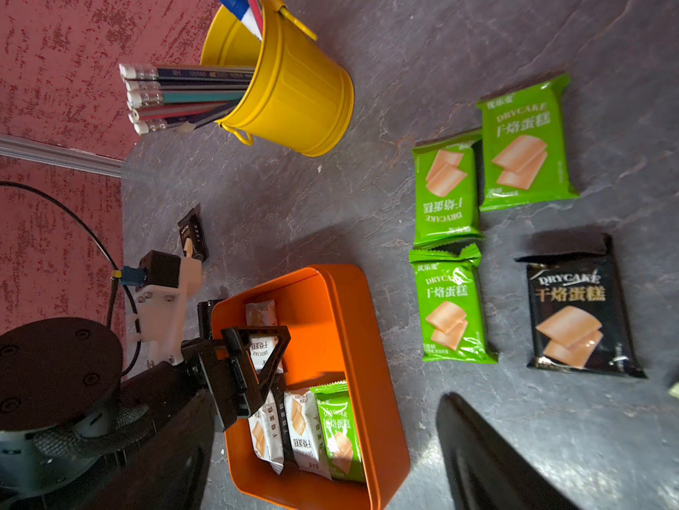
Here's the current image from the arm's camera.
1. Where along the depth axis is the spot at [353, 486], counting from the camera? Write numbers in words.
two hundred fifty-eight millimetres
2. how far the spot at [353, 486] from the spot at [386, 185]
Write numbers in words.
two hundred fifty-four millimetres
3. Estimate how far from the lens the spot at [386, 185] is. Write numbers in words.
two hundred sixty-seven millimetres
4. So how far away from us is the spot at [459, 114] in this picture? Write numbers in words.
two hundred thirty millimetres
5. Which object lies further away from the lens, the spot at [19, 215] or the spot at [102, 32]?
the spot at [19, 215]
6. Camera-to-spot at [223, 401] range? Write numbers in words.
two hundred nineteen millimetres
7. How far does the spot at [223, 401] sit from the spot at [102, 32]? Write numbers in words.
five hundred sixty-one millimetres
